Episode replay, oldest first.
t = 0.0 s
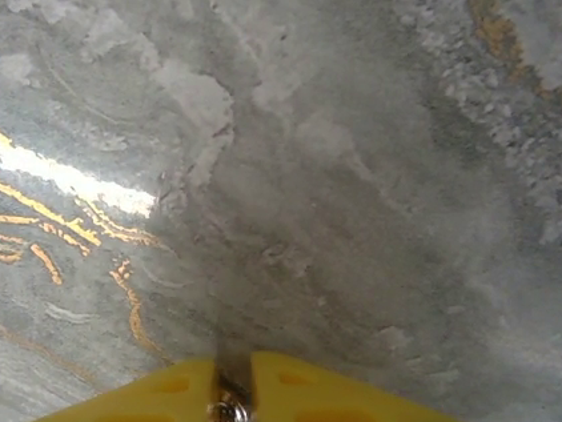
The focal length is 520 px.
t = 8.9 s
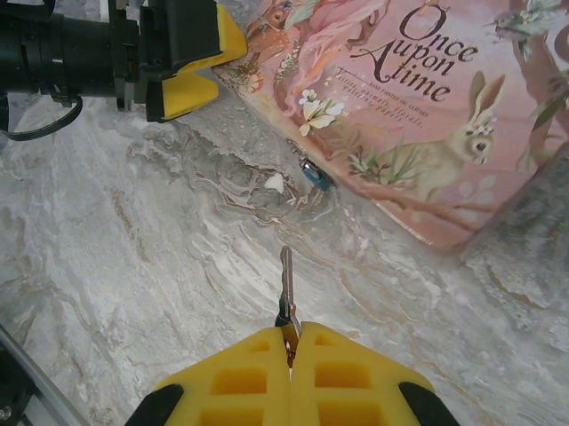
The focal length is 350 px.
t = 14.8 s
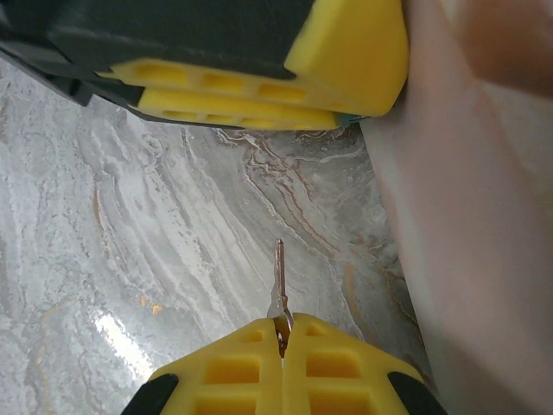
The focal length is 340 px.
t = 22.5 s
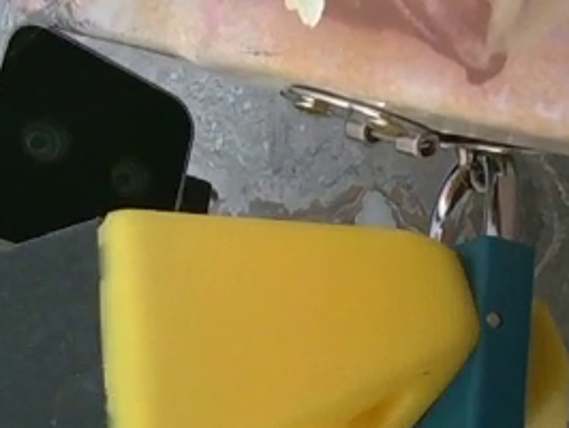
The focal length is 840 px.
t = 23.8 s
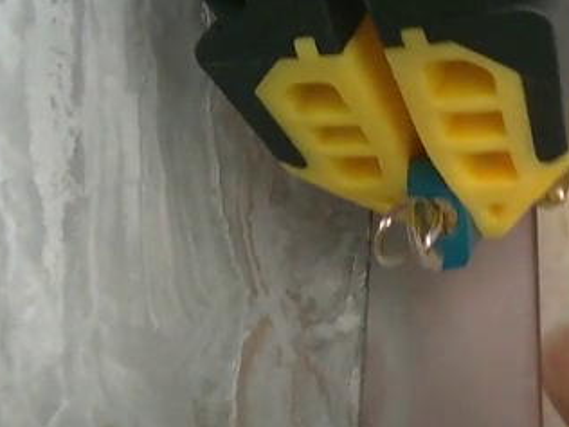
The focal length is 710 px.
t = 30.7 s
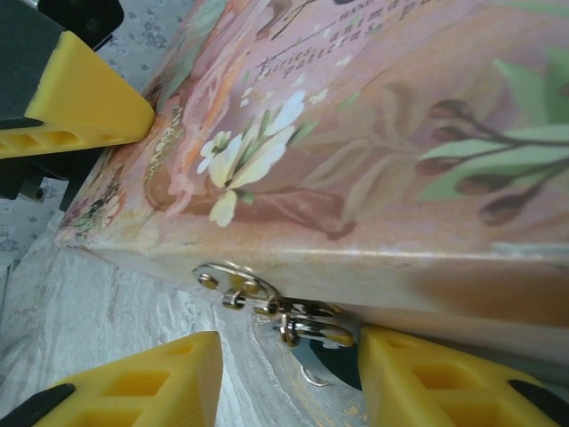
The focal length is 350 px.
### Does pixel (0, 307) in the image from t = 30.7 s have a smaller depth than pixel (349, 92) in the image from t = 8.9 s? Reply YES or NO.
NO

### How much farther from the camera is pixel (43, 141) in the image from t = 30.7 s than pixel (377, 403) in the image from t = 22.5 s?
4.2 centimeters

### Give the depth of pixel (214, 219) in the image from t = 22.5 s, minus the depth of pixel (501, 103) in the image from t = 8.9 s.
-9.1 centimeters

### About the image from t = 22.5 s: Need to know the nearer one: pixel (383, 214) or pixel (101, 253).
Pixel (101, 253)

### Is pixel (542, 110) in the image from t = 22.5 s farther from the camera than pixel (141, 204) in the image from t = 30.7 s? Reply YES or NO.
NO

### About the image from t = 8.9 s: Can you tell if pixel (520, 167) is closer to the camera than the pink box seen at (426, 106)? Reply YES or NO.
YES

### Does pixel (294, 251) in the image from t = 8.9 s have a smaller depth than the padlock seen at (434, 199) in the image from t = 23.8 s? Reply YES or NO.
NO

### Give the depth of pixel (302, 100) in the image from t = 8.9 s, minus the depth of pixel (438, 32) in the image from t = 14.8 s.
16.4 centimeters

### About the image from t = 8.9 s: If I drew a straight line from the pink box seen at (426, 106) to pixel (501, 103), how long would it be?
3.7 centimeters

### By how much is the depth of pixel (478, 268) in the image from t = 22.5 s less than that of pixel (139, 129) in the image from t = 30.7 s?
4.6 centimeters

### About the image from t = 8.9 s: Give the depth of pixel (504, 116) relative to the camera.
17.9 centimeters

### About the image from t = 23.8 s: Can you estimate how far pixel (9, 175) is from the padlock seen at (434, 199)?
9.9 centimeters

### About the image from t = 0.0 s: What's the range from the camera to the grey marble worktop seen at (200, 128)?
7.6 centimeters

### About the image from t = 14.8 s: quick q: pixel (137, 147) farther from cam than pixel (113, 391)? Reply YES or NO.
YES

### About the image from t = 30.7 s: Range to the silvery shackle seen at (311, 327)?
8.4 centimeters

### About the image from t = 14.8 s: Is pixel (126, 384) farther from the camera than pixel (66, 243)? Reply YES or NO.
NO

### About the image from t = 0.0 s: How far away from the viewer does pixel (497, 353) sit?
9.0 centimeters

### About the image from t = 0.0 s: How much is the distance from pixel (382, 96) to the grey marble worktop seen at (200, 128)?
2.6 centimeters

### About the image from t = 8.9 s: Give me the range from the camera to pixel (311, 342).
8.1 centimeters

